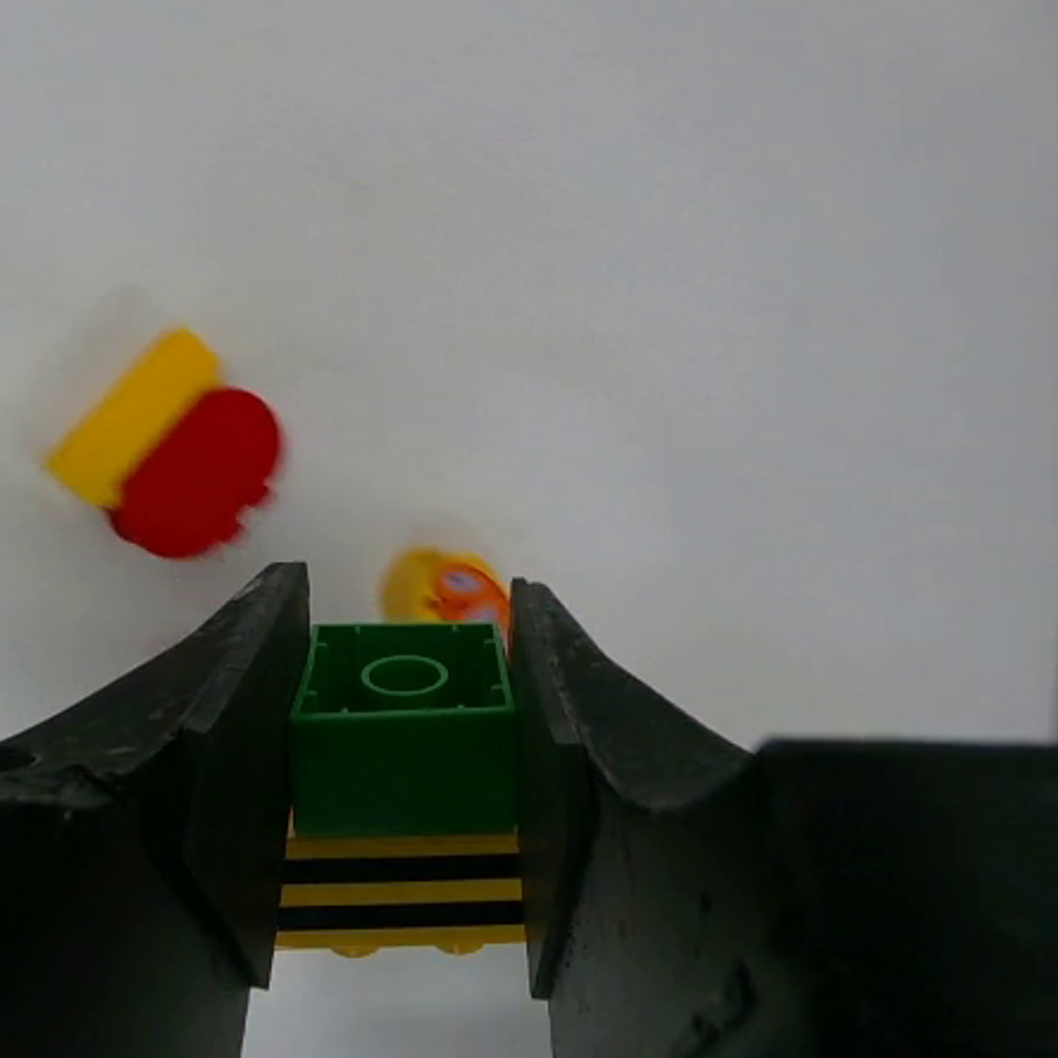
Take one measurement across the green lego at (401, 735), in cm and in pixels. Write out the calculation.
Real size ≈ 3.0 cm
Opposite edges: (401, 625), (401, 832)
Size in the image = 832 - 625 = 207 px
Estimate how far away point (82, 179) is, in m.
0.319
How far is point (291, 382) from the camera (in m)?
0.357
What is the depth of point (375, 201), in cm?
37.3
